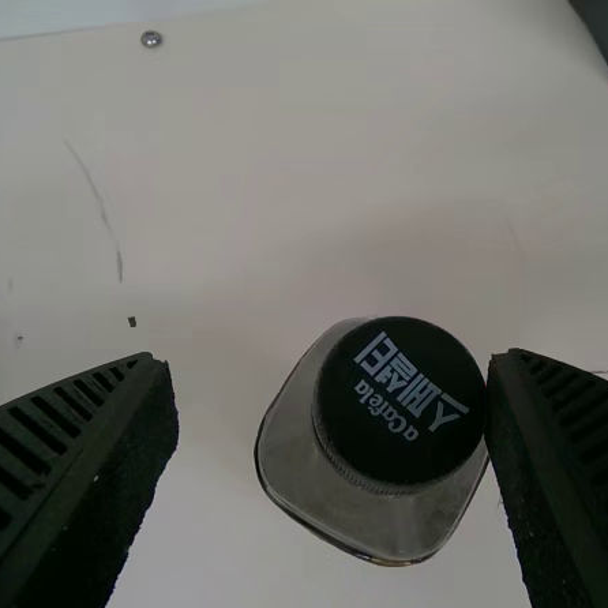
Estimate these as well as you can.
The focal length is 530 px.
Operator: Turn the picture a full 360 degrees. Is the screw near 150,40 now to the left or right of the black cap near 398,405?
Robot: left
Operator: Shove the black cap near 398,405 toward the screw near 150,40: does it go left or right in this picture?
Robot: left
Operator: A robot must accept the correct claim about distance to the camera. Which does it accept: the screw near 150,40 is nearer or the black cap near 398,405 is nearer?
Robot: the black cap is nearer
Operator: Towing the screw near 150,40 and the black cap near 398,405 away from the lens together, is the black cap near 398,405 the trailing one?
Robot: yes
Operator: Scanning upward from the bottom edge of the image, which of the black cap near 398,405 or the screw near 150,40 do you hit first?
Robot: the black cap
